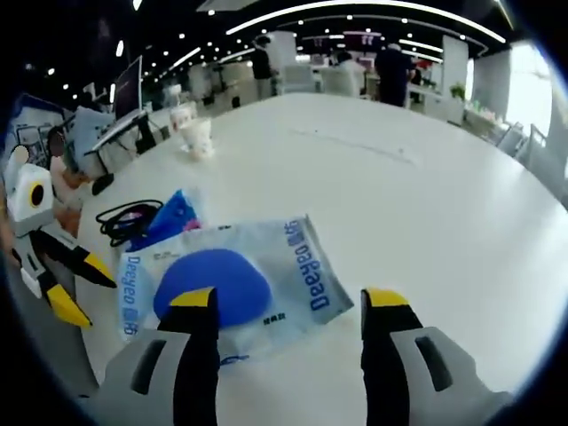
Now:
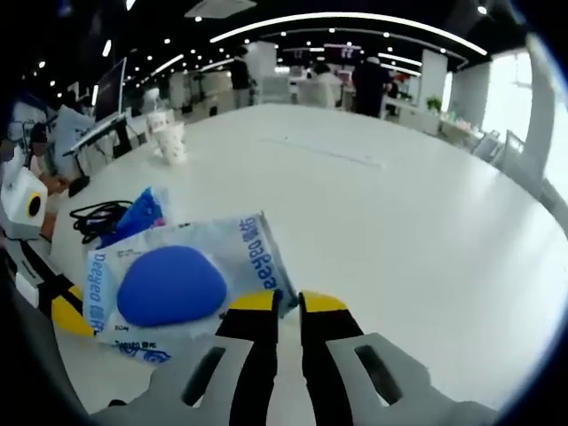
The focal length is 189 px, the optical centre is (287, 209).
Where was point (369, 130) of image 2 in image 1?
[397, 122]
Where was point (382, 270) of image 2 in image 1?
[417, 272]
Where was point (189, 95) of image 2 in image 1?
[210, 86]
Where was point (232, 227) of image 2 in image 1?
[277, 231]
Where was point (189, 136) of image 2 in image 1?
[216, 130]
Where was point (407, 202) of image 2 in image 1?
[439, 202]
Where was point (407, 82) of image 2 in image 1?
[430, 69]
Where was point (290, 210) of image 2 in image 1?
[329, 210]
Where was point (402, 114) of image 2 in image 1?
[426, 102]
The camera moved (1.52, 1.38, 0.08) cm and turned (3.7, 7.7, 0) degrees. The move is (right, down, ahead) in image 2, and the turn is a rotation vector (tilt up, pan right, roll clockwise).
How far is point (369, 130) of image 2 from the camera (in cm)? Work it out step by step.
In image 1: (397, 122)
Lens distortion: too large to triangulate
Depth by eye ≈ 53.5 cm
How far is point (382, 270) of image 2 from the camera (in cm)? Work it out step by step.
In image 1: (417, 272)
Lens distortion: too large to triangulate
Depth by eye ≈ 15.0 cm
